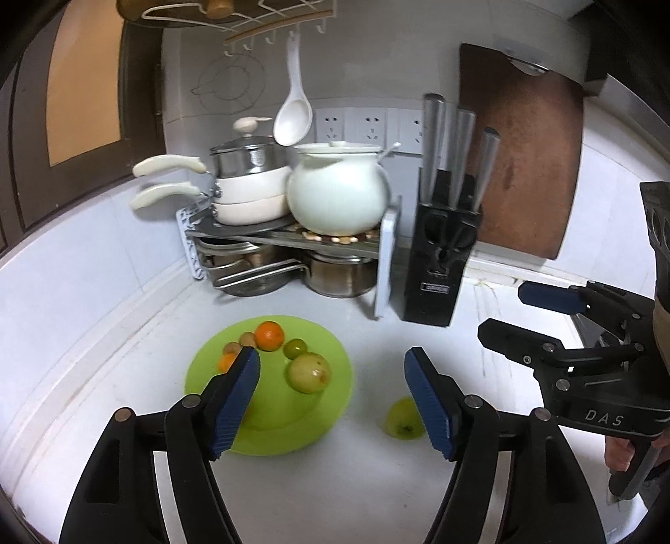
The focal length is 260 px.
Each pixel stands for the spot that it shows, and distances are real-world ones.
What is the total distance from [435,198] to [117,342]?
1.808 ft

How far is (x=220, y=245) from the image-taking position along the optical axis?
0.41m

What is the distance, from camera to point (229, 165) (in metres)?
0.38

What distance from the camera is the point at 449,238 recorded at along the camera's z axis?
0.987 feet

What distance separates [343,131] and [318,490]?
0.57m

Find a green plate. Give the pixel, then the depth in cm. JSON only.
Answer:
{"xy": [330, 401], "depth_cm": 27.4}

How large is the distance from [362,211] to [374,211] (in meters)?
0.02

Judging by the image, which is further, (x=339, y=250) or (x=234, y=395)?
(x=339, y=250)

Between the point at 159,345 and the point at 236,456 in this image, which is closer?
the point at 236,456

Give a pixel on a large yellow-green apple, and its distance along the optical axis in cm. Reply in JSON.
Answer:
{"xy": [308, 373], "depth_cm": 27.4}

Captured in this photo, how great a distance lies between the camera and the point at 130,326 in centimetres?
36.3

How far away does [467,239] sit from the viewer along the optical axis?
0.29 m

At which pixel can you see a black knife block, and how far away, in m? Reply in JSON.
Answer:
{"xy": [444, 252], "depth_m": 0.325}

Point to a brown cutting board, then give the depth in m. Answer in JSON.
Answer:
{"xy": [524, 160], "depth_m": 0.329}

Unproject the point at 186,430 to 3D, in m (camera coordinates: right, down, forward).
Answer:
(-0.045, 0.045, 0.061)

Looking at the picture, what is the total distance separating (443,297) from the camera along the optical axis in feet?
1.20

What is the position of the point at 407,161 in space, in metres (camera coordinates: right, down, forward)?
(0.146, -0.239, 0.445)

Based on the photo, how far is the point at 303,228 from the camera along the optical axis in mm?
393

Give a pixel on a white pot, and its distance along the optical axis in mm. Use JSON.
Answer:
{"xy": [337, 196], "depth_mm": 316}

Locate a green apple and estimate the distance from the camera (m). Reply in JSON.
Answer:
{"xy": [399, 420], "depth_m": 0.228}

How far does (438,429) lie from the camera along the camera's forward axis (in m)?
0.07

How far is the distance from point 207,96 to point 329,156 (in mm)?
339

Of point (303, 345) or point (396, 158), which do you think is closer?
point (303, 345)
